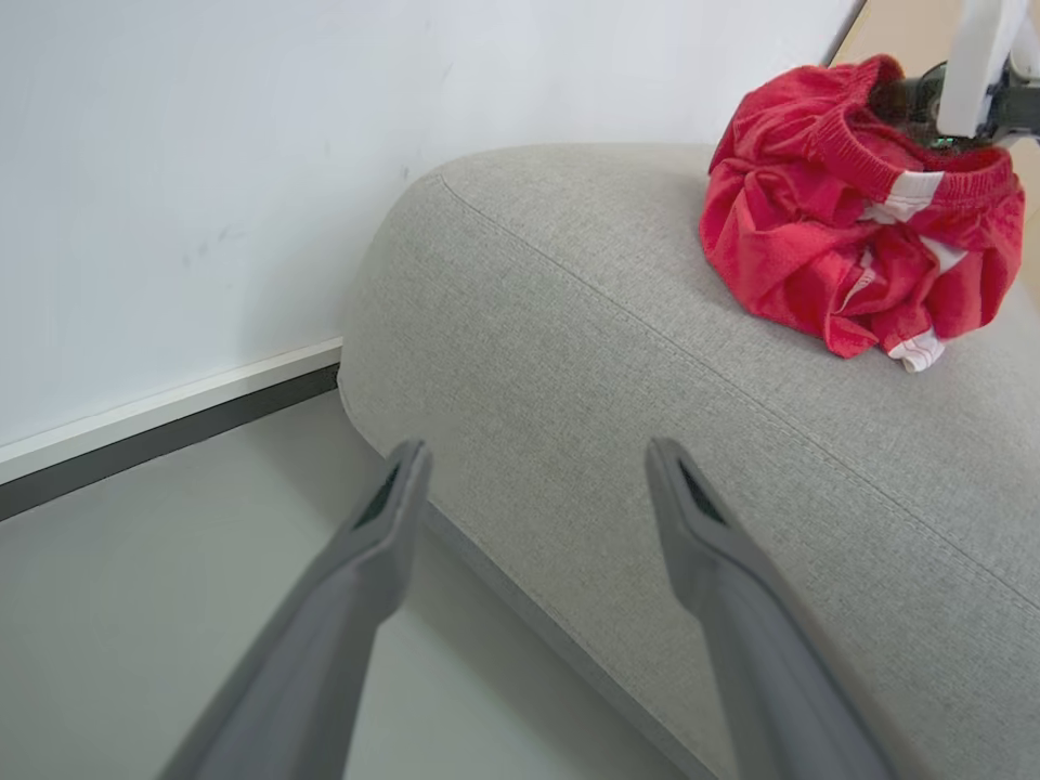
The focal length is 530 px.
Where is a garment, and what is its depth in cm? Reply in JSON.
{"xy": [858, 229], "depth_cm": 29.5}
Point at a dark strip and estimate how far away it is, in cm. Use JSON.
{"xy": [35, 485], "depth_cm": 41.5}
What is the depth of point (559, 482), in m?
0.337
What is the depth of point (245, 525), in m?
0.481
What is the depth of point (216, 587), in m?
0.433
